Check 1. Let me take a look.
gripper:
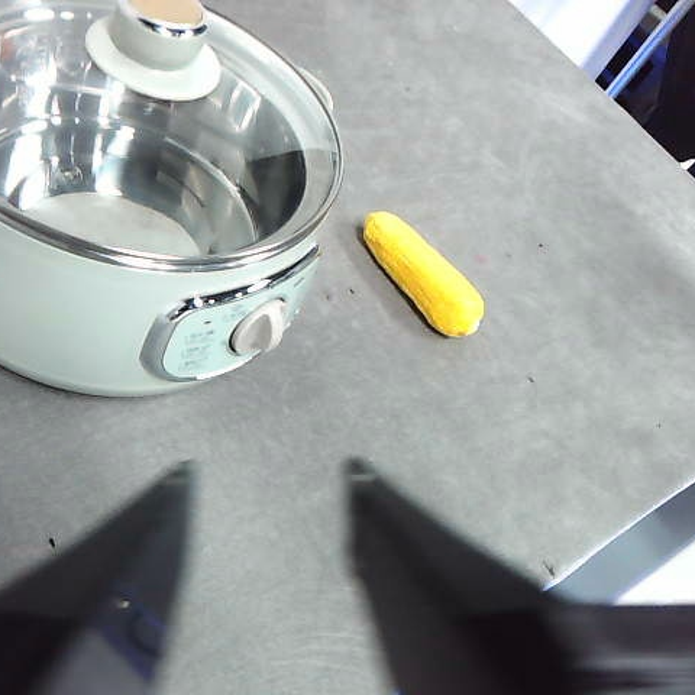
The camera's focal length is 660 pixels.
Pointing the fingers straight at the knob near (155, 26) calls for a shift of 5.4 cm to the left and 10.5 cm up.
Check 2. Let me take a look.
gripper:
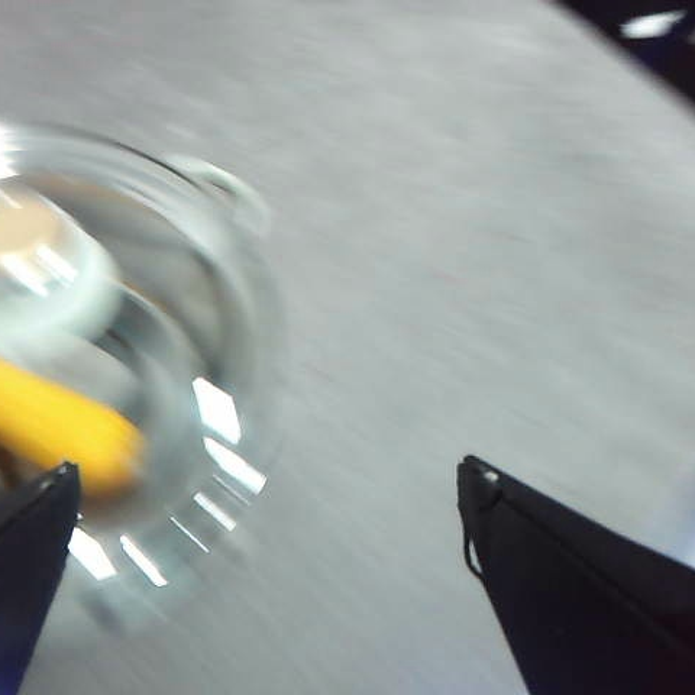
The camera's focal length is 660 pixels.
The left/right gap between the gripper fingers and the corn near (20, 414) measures 12.2 cm to the left.
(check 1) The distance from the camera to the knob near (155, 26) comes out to 31.3 cm.
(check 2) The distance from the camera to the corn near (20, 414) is 32.2 cm.
